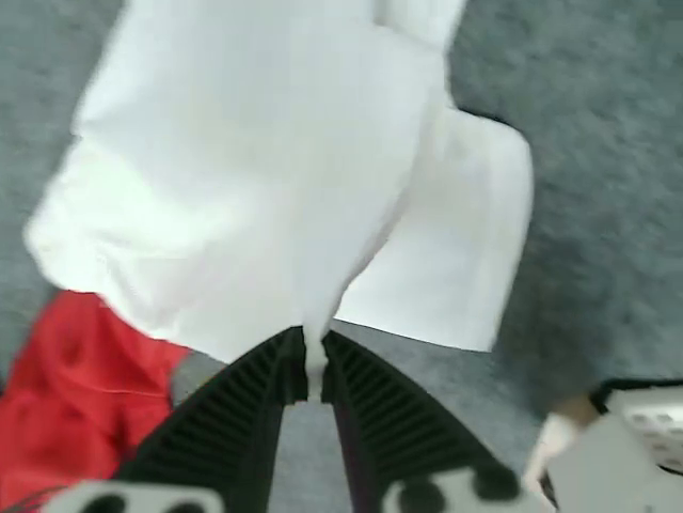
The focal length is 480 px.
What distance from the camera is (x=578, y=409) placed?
23.4cm

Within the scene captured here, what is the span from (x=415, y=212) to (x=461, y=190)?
2.3 centimetres

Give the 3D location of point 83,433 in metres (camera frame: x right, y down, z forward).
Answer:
(-0.126, 0.086, 0.237)

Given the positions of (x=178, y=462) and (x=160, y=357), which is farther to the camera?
(x=160, y=357)

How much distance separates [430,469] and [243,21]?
194 millimetres

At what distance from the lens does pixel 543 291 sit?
8.86 inches

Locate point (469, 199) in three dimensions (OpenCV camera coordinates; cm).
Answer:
(6.0, -2.7, 22.3)

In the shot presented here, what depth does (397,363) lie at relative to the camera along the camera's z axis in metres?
0.248

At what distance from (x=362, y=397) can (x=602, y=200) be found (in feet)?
0.538

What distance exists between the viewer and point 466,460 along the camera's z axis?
83mm

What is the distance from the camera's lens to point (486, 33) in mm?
206

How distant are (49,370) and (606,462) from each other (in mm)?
256

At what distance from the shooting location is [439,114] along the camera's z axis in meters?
0.215

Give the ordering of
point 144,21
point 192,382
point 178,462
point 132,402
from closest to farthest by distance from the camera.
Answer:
point 178,462 → point 144,21 → point 132,402 → point 192,382

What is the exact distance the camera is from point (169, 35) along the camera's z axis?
0.213 metres

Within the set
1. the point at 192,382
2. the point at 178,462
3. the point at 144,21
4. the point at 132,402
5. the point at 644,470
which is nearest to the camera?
the point at 178,462

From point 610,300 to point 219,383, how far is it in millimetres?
188

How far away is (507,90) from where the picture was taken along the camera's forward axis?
8.24 inches

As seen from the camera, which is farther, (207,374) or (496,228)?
(207,374)

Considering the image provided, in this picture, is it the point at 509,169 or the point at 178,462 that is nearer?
the point at 178,462

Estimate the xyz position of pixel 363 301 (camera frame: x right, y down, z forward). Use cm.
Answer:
(1.2, 2.2, 24.4)

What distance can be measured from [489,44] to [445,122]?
0.118 feet

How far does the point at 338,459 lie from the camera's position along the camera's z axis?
267 mm
